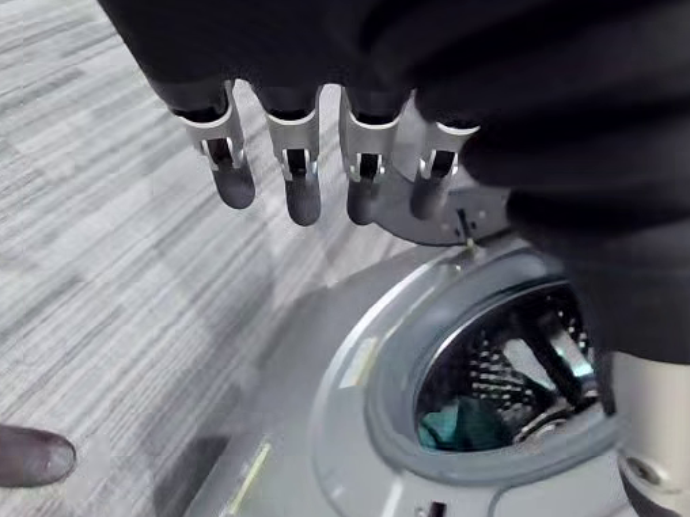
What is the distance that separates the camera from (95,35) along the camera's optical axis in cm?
74.6

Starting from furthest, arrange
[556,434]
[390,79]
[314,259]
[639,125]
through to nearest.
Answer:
[314,259] > [556,434] > [390,79] > [639,125]

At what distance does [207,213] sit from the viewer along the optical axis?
2.446 feet

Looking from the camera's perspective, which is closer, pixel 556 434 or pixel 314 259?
pixel 556 434

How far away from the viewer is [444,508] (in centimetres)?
34.3

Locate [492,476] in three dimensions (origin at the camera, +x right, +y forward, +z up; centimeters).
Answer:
(12.4, 33.1, -18.4)

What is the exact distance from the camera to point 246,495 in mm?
592

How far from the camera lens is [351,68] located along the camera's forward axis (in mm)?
77

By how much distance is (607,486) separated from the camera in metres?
0.262

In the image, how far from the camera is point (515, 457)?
328mm

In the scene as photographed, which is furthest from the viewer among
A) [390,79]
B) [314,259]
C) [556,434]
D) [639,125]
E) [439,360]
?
[314,259]

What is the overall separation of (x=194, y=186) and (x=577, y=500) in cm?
70.3

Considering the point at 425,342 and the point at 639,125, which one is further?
the point at 425,342

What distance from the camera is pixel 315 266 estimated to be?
822 mm

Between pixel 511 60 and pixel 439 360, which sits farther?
pixel 439 360

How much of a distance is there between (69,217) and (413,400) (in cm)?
54.3

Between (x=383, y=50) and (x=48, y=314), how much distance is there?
0.642 meters

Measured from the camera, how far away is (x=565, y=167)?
5.0 cm

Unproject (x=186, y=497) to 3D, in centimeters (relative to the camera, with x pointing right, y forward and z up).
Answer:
(-21.1, 56.2, -32.1)

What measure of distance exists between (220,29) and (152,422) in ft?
2.029

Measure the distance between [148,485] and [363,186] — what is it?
0.561 meters

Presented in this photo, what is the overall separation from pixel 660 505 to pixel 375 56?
0.286ft

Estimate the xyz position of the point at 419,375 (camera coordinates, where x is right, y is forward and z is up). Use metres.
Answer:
(0.101, 0.549, -0.160)
